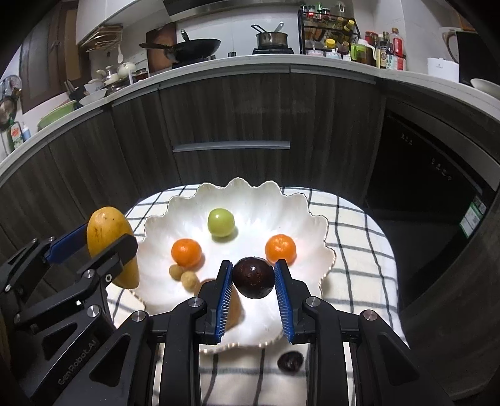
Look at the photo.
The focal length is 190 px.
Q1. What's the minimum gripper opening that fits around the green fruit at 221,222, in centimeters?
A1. Approximately 4.5cm

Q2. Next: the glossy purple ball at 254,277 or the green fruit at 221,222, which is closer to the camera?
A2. The glossy purple ball

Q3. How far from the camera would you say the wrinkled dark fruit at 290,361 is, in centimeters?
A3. Approximately 16.6cm

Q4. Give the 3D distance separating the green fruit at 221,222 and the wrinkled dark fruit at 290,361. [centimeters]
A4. Approximately 22.5cm

